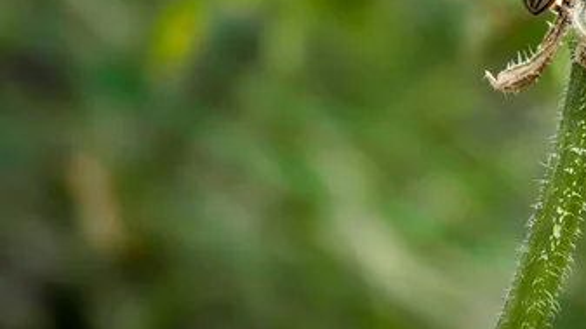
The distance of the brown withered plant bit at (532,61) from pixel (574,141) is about 0.5 inches.
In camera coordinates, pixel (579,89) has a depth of 8.4 inches.
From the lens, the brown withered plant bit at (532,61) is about 8.6 inches away.
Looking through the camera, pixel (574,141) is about 8.3 inches away.
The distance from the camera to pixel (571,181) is 8.3 inches.
